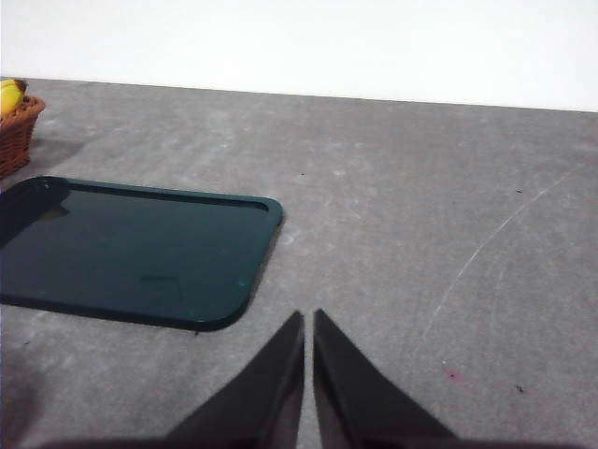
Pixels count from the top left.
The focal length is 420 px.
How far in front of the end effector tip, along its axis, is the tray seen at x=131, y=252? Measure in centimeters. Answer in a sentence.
For the fingertips to be even with the tray seen at x=131, y=252, the arm must advance 19.9 cm.
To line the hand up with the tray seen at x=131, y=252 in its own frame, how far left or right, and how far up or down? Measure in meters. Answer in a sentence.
To line the gripper up with the tray seen at x=131, y=252 in its own frame, it should move 0.139 m to the left and 0.070 m down.
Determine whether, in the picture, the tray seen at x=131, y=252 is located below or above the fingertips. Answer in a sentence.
In the picture, the tray seen at x=131, y=252 is above the fingertips.
